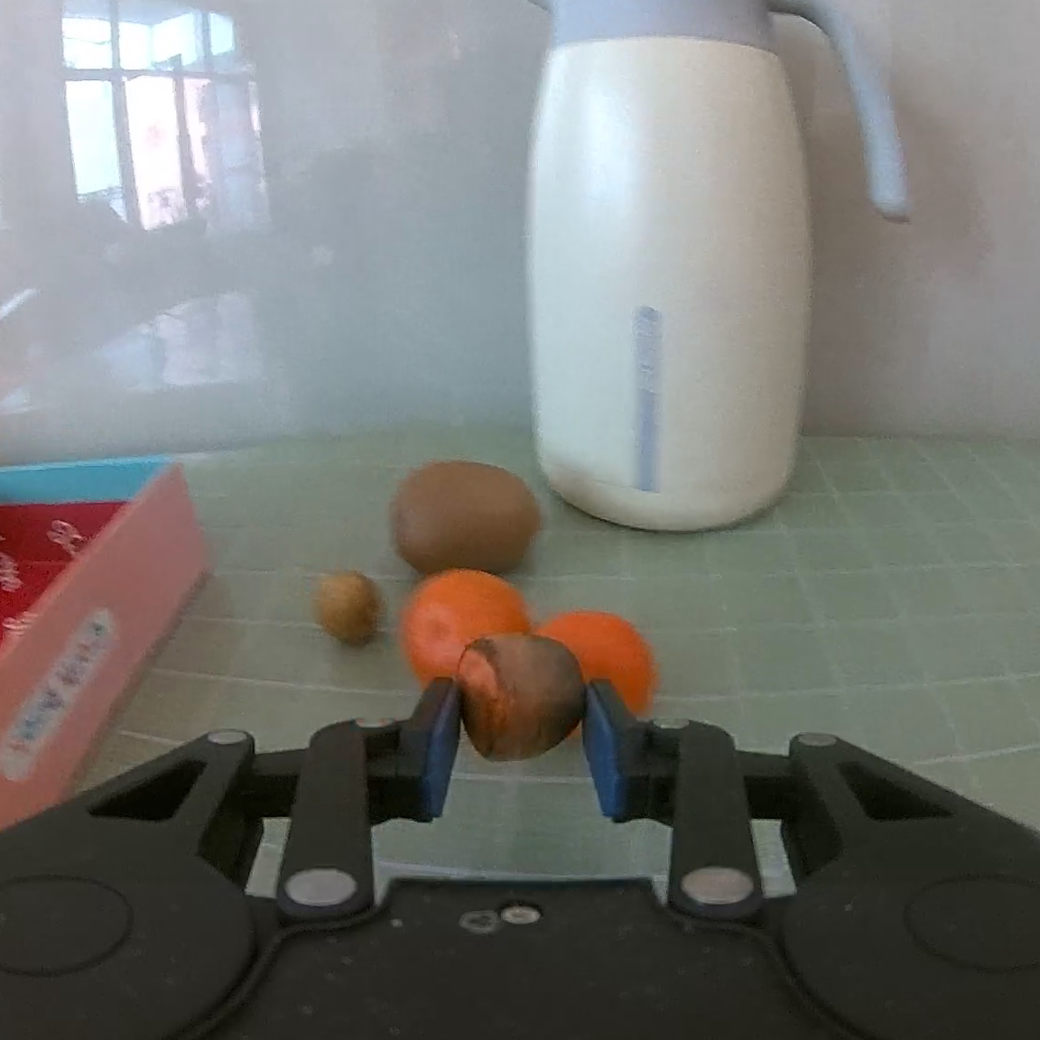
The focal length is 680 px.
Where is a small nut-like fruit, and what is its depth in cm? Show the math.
Location: (348, 600)
Opposite edges: (348, 571), (348, 643)
Size in the image = 643 - 571 = 72 px
Actual size ≈ 2.6 cm
Depth = focal length * actual size / size in the image = 680 * 2.6 / 72 = 24.6 cm
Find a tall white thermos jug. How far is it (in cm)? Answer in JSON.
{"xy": [670, 266], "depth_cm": 23.4}
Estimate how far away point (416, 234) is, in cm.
35.8
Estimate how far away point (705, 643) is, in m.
0.23
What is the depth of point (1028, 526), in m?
0.27
